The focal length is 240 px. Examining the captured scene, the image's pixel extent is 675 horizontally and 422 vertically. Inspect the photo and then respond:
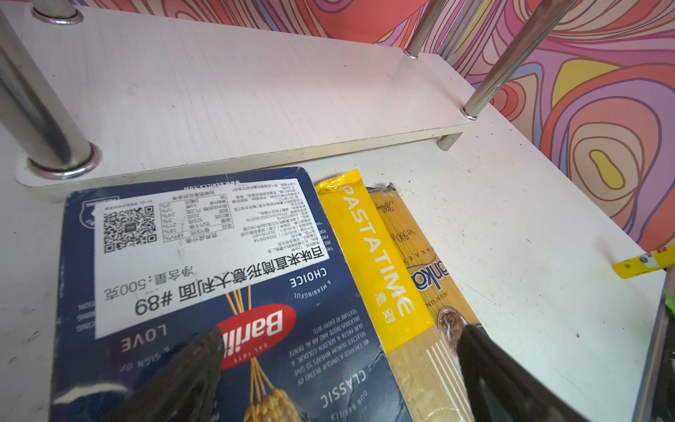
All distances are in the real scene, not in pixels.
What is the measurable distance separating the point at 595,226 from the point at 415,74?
0.44 m

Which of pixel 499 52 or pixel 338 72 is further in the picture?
pixel 499 52

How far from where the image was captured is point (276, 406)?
0.360 ft

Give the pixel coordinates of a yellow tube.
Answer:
(642, 261)

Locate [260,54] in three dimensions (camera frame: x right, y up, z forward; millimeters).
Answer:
(-92, 166, 275)

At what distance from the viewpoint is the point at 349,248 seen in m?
0.21

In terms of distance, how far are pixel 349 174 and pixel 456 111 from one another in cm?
23.2

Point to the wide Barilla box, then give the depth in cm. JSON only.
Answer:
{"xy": [204, 234], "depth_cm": 13.5}

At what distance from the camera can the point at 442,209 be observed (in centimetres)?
32.8

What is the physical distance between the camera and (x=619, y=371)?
0.28 metres

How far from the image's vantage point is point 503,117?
23.79 inches

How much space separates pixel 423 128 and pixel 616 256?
439 millimetres

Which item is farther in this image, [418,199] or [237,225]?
[418,199]

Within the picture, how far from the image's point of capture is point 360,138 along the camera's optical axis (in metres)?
0.25

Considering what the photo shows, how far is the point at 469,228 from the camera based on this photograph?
1.072ft

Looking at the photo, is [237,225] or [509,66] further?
[509,66]

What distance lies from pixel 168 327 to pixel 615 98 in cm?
80.7

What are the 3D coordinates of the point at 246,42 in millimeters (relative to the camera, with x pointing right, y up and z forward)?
(-110, 182, 280)

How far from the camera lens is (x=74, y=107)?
0.16 metres
